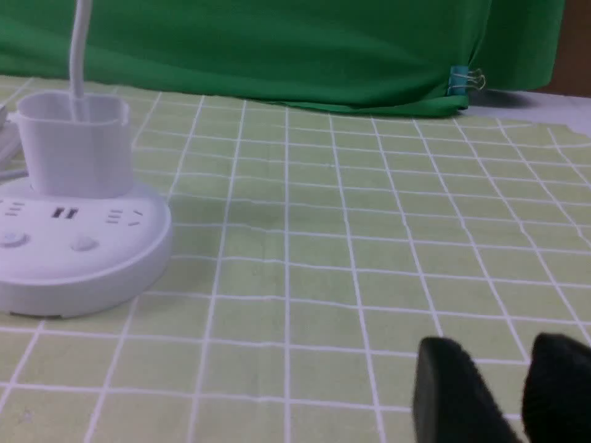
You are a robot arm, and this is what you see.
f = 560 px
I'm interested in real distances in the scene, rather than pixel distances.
Straight-line distance, the spot at pixel (526, 76) to the spot at pixel (465, 301): 41.0 centimetres.
Of the spot at pixel (465, 301) and the spot at pixel (154, 77), the one in front from the camera's view is the spot at pixel (465, 301).
The spot at pixel (124, 92) has a depth from the camera of 60.5 centimetres.
The distance separating the spot at pixel (124, 92) and the spot at pixel (154, 77) is roughly 3.8 centimetres.
Comparing the spot at pixel (526, 76) and the spot at pixel (254, 378), the more distant object is the spot at pixel (526, 76).
